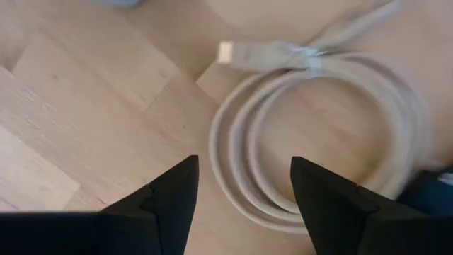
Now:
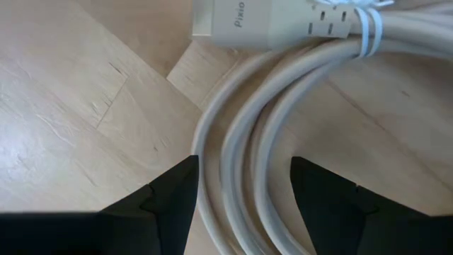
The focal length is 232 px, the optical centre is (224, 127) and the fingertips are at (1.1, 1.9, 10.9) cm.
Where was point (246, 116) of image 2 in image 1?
[246, 109]
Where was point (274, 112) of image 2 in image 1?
[261, 107]
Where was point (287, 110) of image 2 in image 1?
[268, 106]
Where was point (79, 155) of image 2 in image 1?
[130, 131]
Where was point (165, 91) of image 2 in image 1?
[194, 90]
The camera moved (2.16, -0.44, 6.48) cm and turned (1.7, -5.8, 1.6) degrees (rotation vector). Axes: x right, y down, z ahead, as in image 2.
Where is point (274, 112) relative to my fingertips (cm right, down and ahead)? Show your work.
In image 1: (261, 107)
Lens distortion: small
With the camera's turn undone = (261, 107) rotated by (-1.7, 5.8, -1.6) degrees = (285, 112)
Disparity in x = 285 - 274 = 11 px
Pixels from centre = 285 - 224 = 61 px
Depth = (focal length · move right - pixels from centre · move ahead) / disparity = (232 · 2.16 - 61 · 6.48) / 11 = (501.12 - 395.28) / 11 = 105.84 / 11 = 9.6 cm
Right of the camera = (x - centre x) · depth / focal length = (274 - 224) · 9.6 / 232 = 2.1 cm
Down from the camera = (y - centre y) · depth / focal length = (112 - 127) · 9.6 / 232 = -0.6 cm
From the fingertips = (right, down, depth) - fingertips = (2.1, -0.6, 9.6) - (1.1, 1.9, 10.9) = (1.0, -2.5, -1.3) cm
Between the fingers? no
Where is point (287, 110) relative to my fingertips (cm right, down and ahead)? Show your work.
In image 1: (268, 106)
Lens distortion: small
With the camera's turn undone = (268, 106) rotated by (-1.7, 5.8, -1.6) degrees = (292, 111)
Disparity in x = 292 - 287 = 5 px, too small to triangulate
Estimated depth ≈ 9.2 cm
Right of the camera = (x - centre x) · depth / focal length = (287 - 224) · 9.2 / 232 = 2.5 cm
Down from the camera = (y - centre y) · depth / focal length = (110 - 127) · 9.2 / 232 = -0.7 cm
From the fingertips = (right, down, depth) - fingertips = (2.5, -0.7, 9.2) - (1.1, 1.9, 10.9) = (1.4, -2.6, -1.7) cm
Between the fingers? no
